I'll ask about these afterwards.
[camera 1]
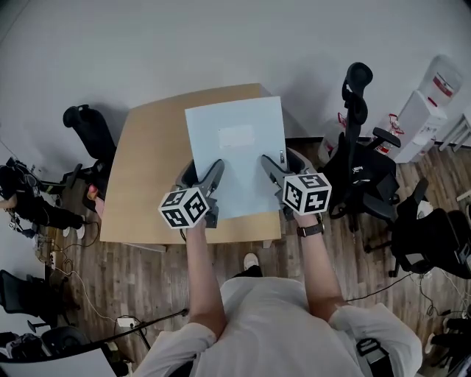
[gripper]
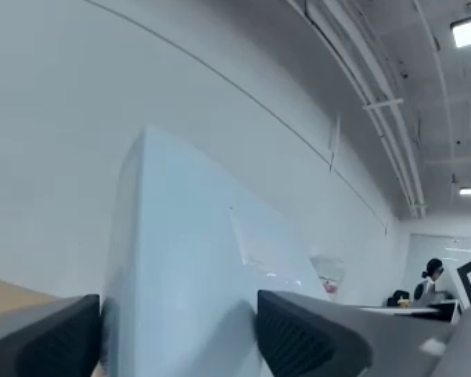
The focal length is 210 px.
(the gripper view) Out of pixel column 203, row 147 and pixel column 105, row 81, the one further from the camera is pixel column 203, row 147.
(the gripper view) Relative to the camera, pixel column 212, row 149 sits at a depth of one hundred eleven centimetres.
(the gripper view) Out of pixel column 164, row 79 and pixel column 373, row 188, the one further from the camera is pixel column 373, row 188.
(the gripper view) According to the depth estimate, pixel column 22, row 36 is forty-nine centimetres from the camera.
